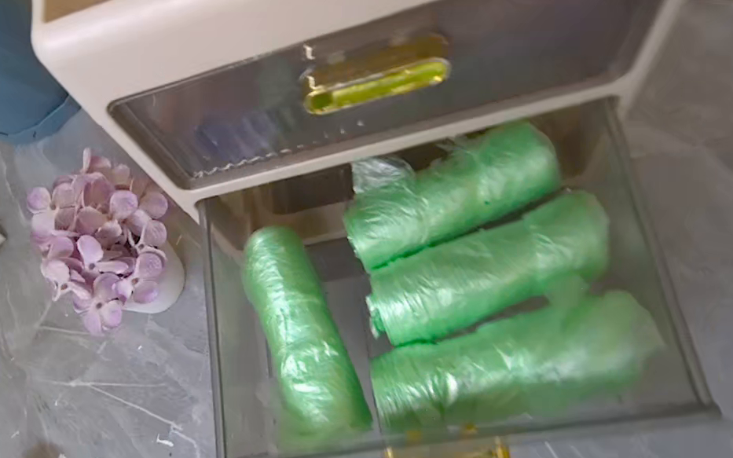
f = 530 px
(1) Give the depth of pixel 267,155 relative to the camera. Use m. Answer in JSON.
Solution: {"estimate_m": 0.214}
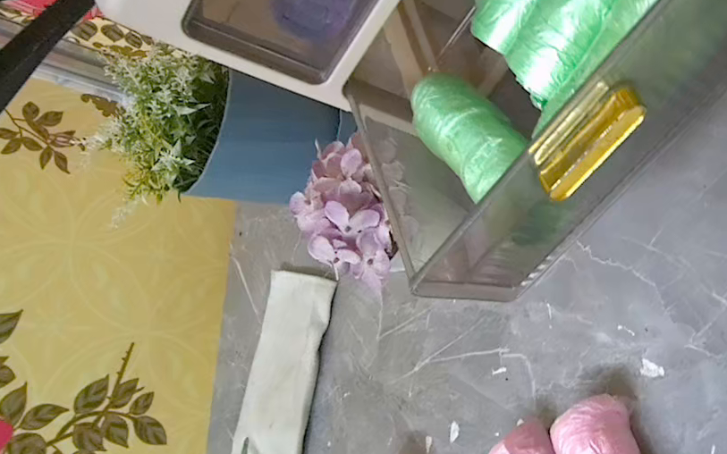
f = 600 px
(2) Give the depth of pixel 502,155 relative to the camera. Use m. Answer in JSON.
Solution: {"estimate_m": 0.260}
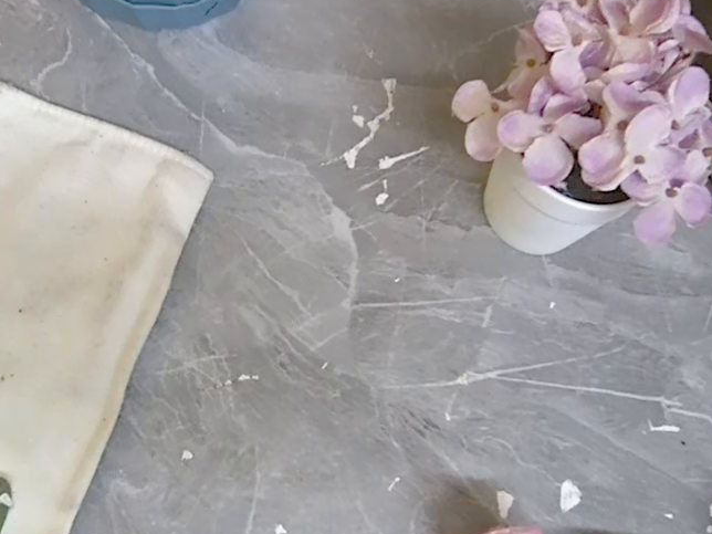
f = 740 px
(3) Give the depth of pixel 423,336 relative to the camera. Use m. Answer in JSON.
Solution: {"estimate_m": 0.362}
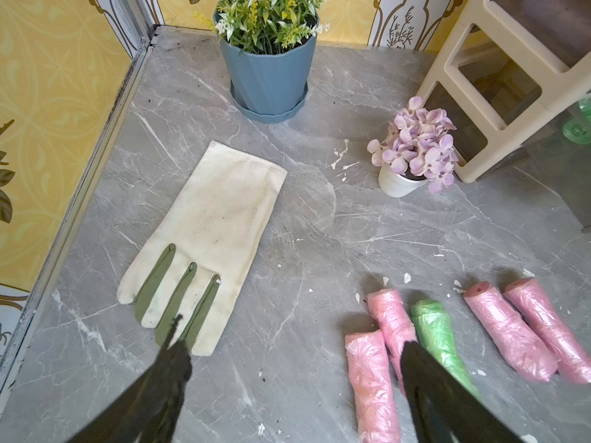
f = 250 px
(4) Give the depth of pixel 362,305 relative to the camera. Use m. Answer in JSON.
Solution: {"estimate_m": 0.315}
